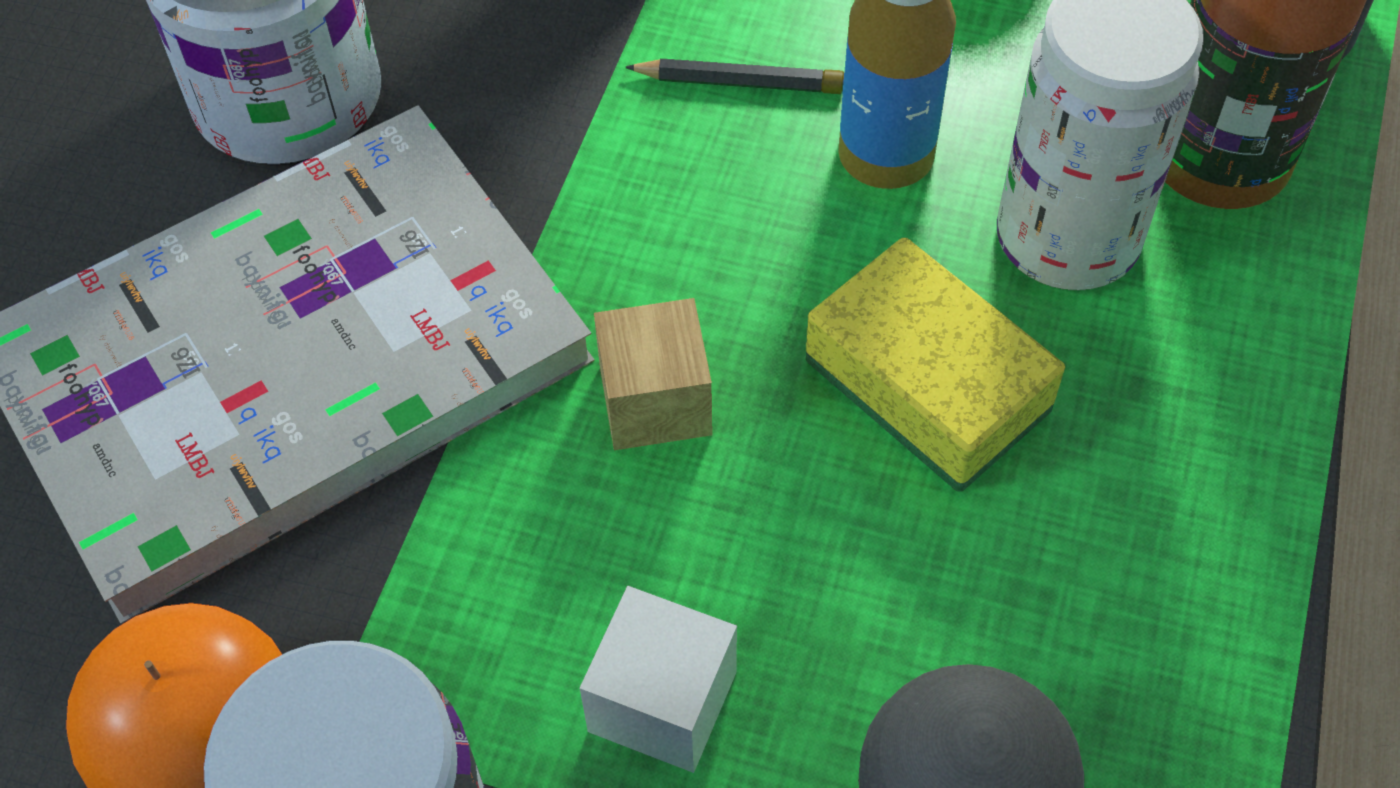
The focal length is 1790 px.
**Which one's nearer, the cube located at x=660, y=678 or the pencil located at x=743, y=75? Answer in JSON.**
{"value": "cube"}

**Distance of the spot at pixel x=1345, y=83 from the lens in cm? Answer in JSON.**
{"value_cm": 79.7}

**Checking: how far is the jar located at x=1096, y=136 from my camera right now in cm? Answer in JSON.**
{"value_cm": 65.3}

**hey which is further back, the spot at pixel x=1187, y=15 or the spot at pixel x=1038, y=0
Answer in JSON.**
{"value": "spot at pixel x=1038, y=0"}

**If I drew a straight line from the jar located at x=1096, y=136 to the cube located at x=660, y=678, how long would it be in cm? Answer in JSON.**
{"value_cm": 25.1}

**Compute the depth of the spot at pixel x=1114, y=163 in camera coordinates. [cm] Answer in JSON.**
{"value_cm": 66.4}

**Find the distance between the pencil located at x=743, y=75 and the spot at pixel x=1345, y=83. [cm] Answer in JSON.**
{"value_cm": 26.8}

